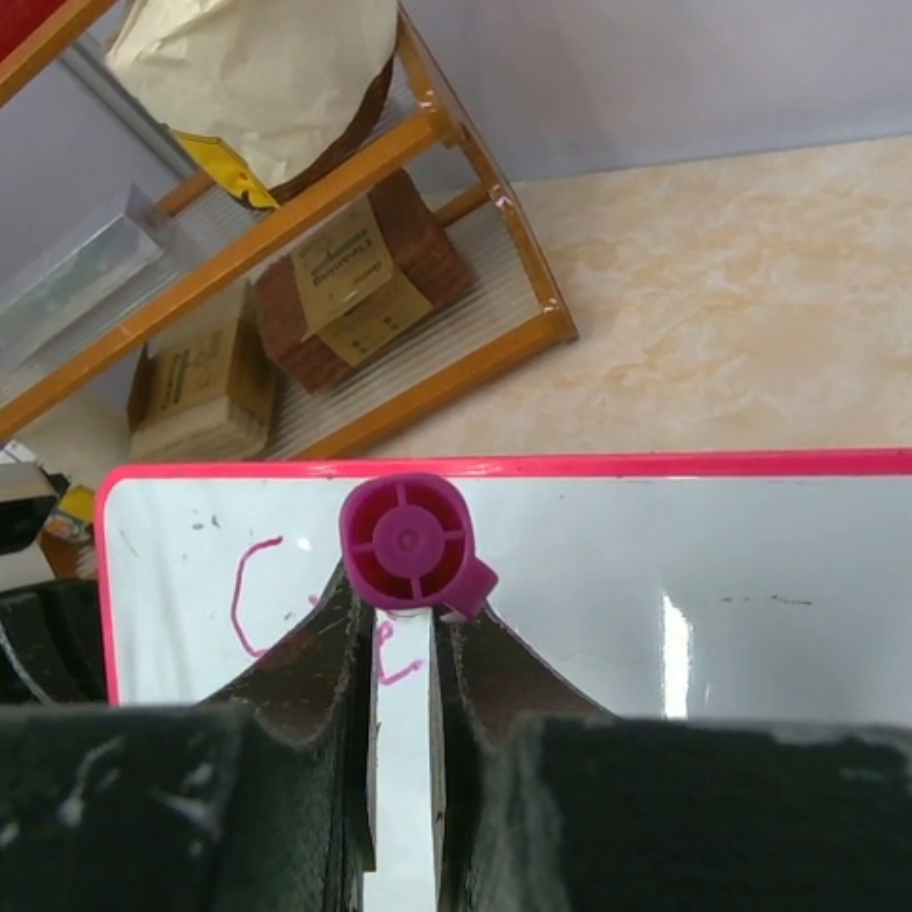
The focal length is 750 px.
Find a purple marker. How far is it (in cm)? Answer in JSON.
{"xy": [403, 523], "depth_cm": 9.8}
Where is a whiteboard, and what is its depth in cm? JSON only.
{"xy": [821, 588], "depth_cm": 16.7}
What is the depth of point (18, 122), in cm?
68.2
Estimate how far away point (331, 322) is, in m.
0.511
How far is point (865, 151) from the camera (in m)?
0.427
